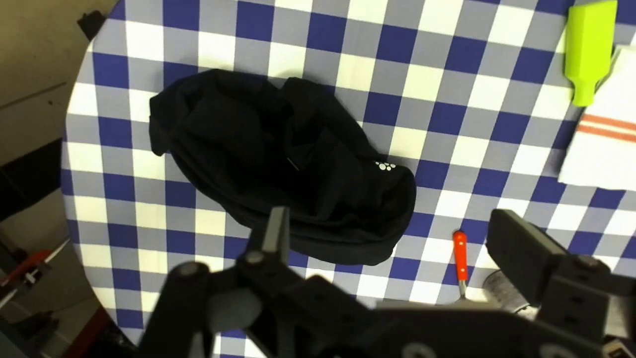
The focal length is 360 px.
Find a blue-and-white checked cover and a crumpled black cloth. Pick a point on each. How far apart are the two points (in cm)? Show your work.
Blue-and-white checked cover: at (447, 124), depth ~ 49.8 cm
Crumpled black cloth: at (278, 149), depth ~ 43.9 cm
Gap in the image plane ~ 22.8 cm
Depth gap = 49.8 - 43.9 = 5.9 cm
Distance = sqrt(gap in the image plane**2 + depth gap**2) = sqrt(22.8**2 + 5.9**2) = 23.6 cm
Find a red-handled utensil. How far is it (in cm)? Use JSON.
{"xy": [460, 256], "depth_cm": 56.5}
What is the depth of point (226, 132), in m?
0.41
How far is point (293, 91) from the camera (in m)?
0.44
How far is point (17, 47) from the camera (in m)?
1.19
